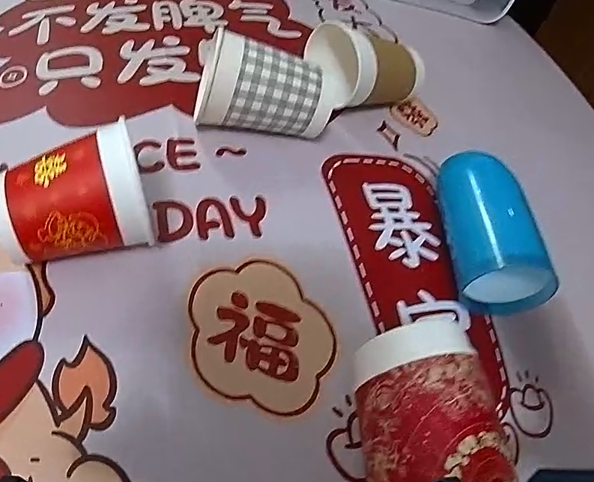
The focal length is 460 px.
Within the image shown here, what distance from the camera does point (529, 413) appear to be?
0.879 feet

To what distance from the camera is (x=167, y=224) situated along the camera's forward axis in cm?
27.2

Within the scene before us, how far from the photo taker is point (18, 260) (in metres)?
0.212

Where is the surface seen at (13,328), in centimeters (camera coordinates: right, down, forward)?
(-15.1, 4.1, 21.0)

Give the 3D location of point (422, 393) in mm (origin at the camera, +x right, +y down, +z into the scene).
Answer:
(55, 63, 186)

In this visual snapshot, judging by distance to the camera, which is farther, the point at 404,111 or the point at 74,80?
the point at 404,111

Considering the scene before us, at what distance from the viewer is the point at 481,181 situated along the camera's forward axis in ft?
0.962

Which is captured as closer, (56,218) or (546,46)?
(56,218)

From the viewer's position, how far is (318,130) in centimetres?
32.5

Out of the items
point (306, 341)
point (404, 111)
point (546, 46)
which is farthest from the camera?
point (546, 46)

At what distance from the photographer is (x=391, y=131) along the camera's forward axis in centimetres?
38.5

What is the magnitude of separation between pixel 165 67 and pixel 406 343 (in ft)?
0.979

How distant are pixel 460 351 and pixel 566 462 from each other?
0.532 feet

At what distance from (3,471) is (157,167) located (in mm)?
210

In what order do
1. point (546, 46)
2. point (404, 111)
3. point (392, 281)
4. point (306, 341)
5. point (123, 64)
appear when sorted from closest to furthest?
point (306, 341) → point (392, 281) → point (123, 64) → point (404, 111) → point (546, 46)

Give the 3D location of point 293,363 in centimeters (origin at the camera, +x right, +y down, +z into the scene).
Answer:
(-0.2, 6.5, 24.2)

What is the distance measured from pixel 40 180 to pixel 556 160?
499 millimetres

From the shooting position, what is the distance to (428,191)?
353 mm

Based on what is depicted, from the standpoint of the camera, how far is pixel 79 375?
0.677ft

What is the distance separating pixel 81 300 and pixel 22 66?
250 millimetres

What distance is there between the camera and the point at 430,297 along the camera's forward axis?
294 millimetres

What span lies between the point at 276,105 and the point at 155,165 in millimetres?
89

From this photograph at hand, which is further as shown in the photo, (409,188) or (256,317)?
(409,188)
